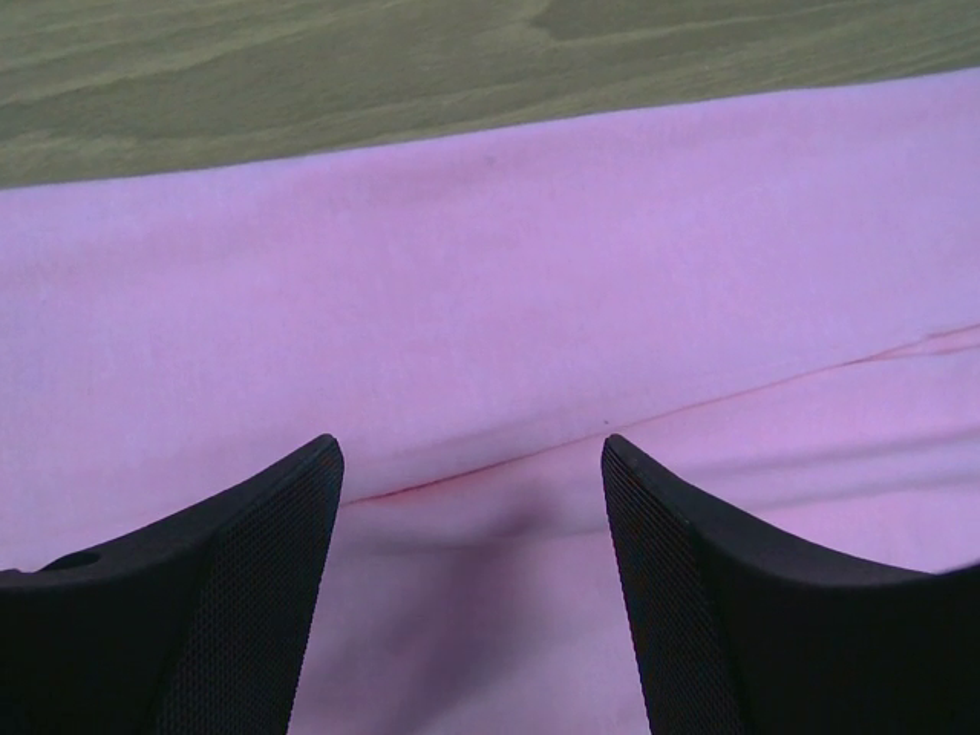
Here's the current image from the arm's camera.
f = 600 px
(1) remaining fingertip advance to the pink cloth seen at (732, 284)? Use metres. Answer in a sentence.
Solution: Along where the gripper points, the separation between its tips and the pink cloth seen at (732, 284) is 0.073 metres.
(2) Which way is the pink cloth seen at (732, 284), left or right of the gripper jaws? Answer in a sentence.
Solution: The lateral correction needed for the pink cloth seen at (732, 284) is to the right.
